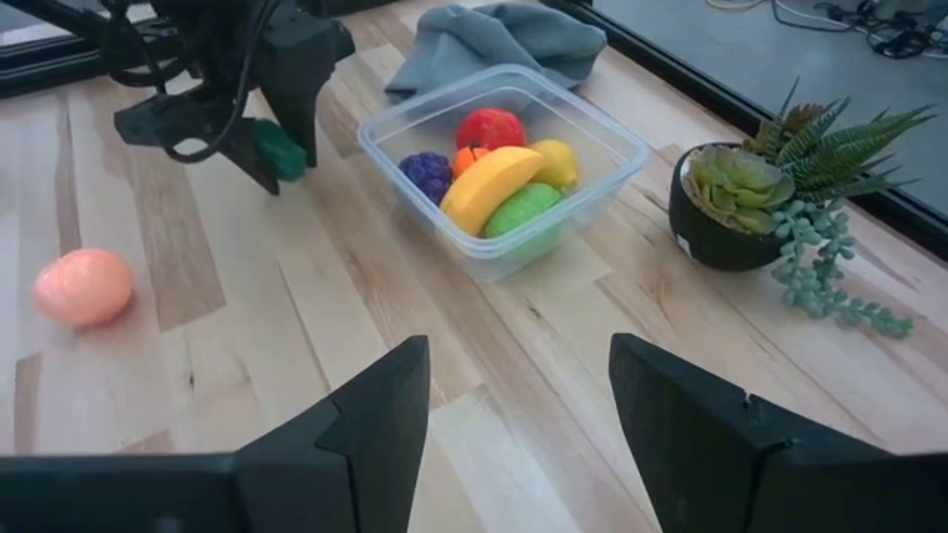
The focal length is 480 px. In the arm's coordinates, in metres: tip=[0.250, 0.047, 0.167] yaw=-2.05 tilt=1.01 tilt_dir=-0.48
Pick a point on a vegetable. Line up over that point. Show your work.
Vegetable: at (279, 148)
Spot straight below the gripper: (492, 516)
Offset right in the image ≈ -0.163 m
Offset up in the image ≈ 0.249 m
Image right, in the arm's axes = (cos(yaw), sin(yaw)) = (cos(-2.05), sin(-2.05)) = (-0.461, -0.887)
Image up, in the arm's axes = (-sin(yaw), cos(yaw)) = (0.887, -0.461)
Move = offset right × image right + offset up × image up = -0.163 × (-0.461, -0.887) + 0.249 × (0.887, -0.461) = (0.296, 0.030) m
Target = tip + move = (0.250, 0.047) + (0.296, 0.030) = (0.546, 0.077) m
Distance to move = √(0.296² + 0.030²) = 0.298 m
Already lined up (within 0.02 m)? 0.298 ≥ 0.02, so no
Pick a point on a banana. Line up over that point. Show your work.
Banana: at (492, 182)
Spot straight below the gripper: (492, 516)
Offset right in the image ≈ 0.001 m
Offset up in the image ≈ 0.198 m
Image right, in the arm's axes = (cos(yaw), sin(yaw)) = (cos(-2.05), sin(-2.05)) = (-0.461, -0.887)
Image up, in the arm's axes = (-sin(yaw), cos(yaw)) = (0.887, -0.461)
Move = offset right × image right + offset up × image up = 0.001 × (-0.461, -0.887) + 0.198 × (0.887, -0.461) = (0.175, -0.092) m
Target = tip + move = (0.250, 0.047) + (0.175, -0.092) = (0.425, -0.045) m
Distance to move = √(0.175² + (-0.092)²) = 0.198 m
Already lined up (within 0.02 m)? 0.198 ≥ 0.02, so no
